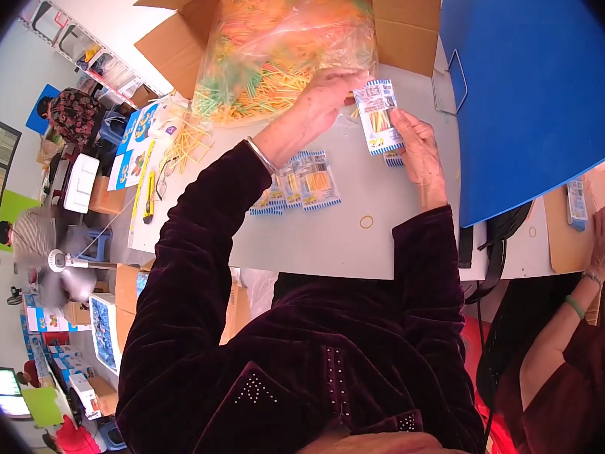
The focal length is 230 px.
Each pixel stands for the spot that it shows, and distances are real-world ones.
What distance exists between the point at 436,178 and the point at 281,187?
25.3 centimetres

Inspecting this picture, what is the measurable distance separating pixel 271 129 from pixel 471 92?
0.371m

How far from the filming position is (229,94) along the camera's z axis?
0.432 meters

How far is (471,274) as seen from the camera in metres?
0.304

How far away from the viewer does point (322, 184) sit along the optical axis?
1.302 feet

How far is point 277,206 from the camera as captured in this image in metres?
0.402

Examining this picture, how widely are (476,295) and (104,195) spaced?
7.214ft

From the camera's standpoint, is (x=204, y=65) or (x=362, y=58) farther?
(x=204, y=65)

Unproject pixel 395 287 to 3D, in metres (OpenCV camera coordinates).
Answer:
(0.147, 0.097, 0.339)

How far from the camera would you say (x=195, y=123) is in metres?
0.510

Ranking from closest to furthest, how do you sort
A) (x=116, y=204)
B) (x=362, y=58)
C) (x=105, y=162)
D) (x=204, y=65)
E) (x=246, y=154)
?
(x=246, y=154)
(x=362, y=58)
(x=204, y=65)
(x=116, y=204)
(x=105, y=162)

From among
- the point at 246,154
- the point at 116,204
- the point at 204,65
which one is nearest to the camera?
the point at 246,154

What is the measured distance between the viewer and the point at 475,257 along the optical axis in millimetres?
308

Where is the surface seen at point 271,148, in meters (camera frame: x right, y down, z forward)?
(-0.037, -0.091, 0.259)

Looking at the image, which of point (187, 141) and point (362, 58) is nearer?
point (362, 58)

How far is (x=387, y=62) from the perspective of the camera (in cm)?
37.2

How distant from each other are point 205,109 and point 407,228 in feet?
1.577

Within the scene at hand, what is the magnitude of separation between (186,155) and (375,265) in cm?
49.1

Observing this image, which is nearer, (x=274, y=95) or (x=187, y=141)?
(x=274, y=95)

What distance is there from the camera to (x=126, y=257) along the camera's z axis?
1466 millimetres

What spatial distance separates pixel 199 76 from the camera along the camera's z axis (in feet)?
1.414

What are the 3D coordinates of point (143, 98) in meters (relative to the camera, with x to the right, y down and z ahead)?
(-1.430, -1.147, 1.476)

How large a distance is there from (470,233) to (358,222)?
19.8cm
